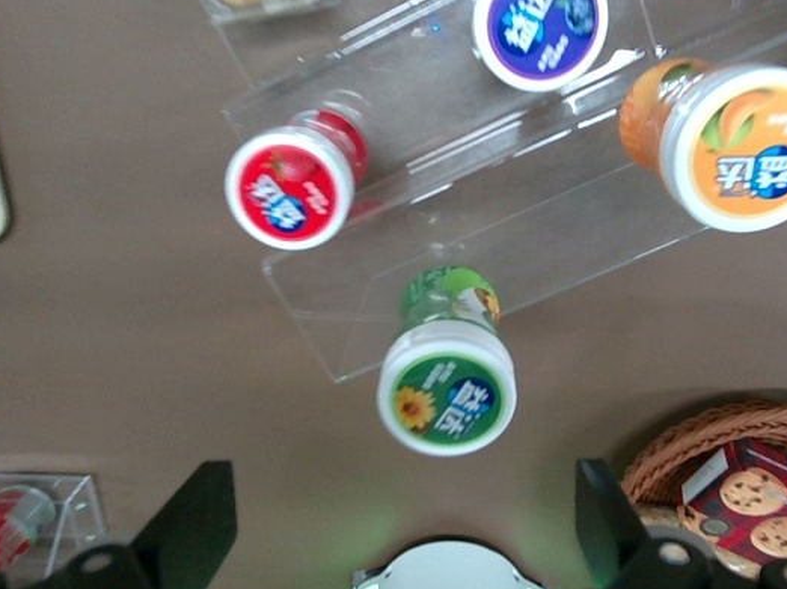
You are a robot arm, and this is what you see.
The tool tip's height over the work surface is 0.301 m.
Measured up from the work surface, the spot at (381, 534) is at 0.000 m.
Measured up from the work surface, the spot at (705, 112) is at 0.232 m.
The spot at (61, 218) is 0.000 m above the work surface.
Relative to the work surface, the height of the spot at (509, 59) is 0.169 m.
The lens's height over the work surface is 0.426 m.
